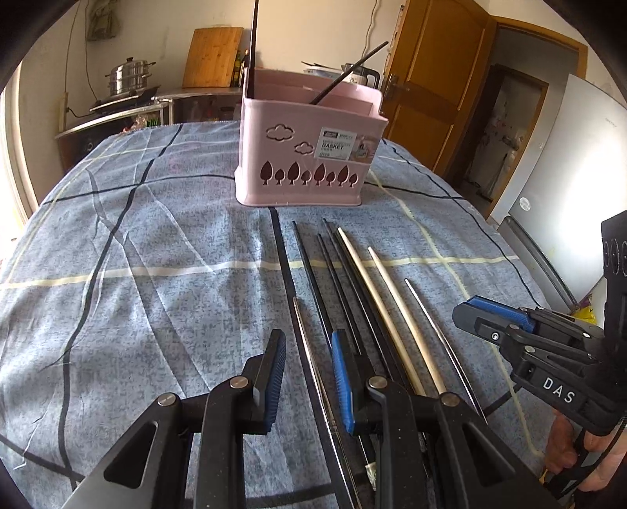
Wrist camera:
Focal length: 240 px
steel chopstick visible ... yes
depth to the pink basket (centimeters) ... 22
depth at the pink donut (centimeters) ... pink donut not visible
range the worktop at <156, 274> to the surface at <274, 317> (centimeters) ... 10
